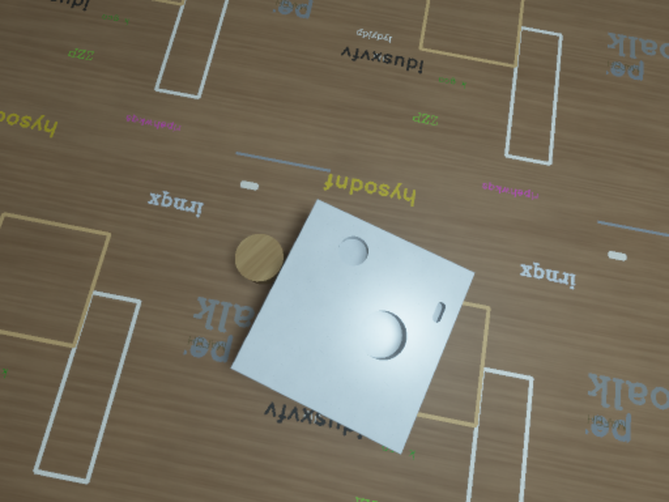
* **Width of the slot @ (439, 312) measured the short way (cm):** 0.7
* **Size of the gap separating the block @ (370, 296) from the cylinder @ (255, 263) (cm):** 0.5
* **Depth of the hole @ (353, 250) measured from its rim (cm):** 1.0
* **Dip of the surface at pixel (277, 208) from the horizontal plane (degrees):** 0
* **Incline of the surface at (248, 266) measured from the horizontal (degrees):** 0
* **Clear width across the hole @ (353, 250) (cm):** 2.3
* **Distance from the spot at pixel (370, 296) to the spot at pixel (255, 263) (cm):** 9.8
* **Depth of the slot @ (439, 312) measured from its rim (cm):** 0.9
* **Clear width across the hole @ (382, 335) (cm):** 3.5
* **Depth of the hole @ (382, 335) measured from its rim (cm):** 1.8
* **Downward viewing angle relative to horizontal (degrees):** 79
